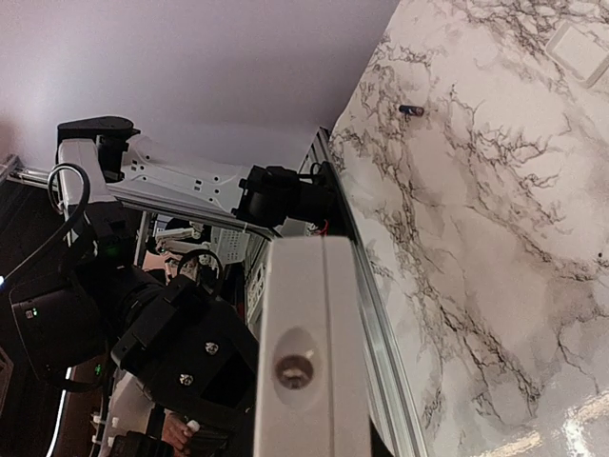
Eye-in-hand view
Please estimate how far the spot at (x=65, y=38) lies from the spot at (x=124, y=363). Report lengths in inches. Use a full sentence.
The distance separating the spot at (x=65, y=38) and the spot at (x=124, y=363) is roughly 25.2 inches.

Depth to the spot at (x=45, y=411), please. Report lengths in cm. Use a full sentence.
The spot at (x=45, y=411) lies at roughly 258.8 centimeters from the camera.

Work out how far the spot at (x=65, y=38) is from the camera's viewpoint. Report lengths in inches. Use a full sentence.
The camera sees the spot at (x=65, y=38) at a depth of 17.7 inches.

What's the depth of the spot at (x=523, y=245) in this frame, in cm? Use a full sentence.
The camera sees the spot at (x=523, y=245) at a depth of 20.2 centimeters.

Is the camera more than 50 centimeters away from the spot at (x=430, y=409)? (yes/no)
No.

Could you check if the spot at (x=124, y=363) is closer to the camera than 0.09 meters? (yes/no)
No.

